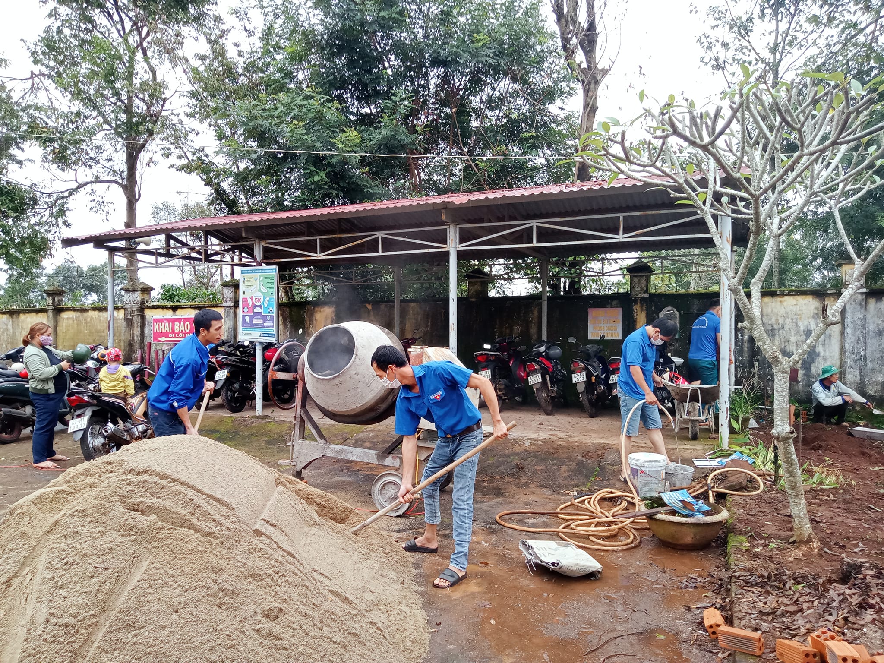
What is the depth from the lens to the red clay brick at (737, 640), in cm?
240.4
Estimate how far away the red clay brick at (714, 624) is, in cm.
265.6
